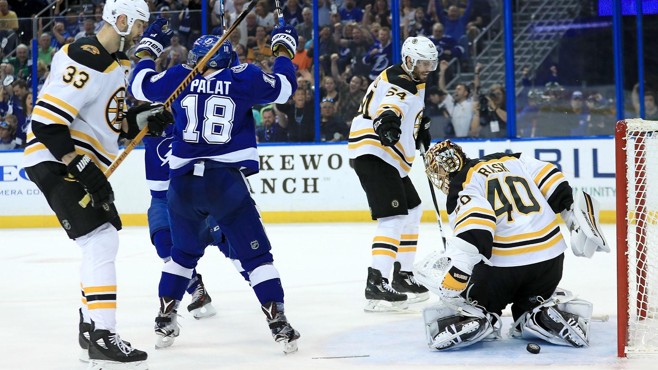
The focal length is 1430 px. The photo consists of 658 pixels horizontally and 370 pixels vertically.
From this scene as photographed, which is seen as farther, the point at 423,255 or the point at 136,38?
the point at 423,255

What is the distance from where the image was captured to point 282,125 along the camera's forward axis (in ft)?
53.9

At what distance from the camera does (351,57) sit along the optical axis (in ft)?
54.9

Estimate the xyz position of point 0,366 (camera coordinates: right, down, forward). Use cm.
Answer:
(-120, 66, 522)

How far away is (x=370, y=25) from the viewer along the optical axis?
16750mm

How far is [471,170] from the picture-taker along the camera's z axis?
5371 millimetres

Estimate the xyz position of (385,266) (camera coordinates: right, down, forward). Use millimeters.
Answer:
(288, 417, 7305)

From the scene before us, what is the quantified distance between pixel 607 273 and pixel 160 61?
994 cm

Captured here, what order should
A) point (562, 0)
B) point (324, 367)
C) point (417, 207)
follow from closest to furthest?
point (324, 367) < point (417, 207) < point (562, 0)

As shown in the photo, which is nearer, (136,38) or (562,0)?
(136,38)

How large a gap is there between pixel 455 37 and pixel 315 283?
8260 mm

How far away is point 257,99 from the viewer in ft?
18.4

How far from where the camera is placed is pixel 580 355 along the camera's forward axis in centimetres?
505

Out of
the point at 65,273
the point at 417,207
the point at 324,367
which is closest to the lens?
the point at 324,367

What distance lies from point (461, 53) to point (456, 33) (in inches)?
10.9

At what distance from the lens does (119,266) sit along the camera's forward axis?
10305mm

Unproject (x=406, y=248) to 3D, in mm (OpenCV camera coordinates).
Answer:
(429, 353, 7906)

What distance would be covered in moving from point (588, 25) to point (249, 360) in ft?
37.1

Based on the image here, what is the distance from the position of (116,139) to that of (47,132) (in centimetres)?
59

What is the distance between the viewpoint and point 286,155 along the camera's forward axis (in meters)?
15.9

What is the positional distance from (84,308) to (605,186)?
9602 mm

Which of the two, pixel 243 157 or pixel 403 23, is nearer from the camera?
pixel 243 157

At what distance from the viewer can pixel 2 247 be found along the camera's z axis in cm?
1276
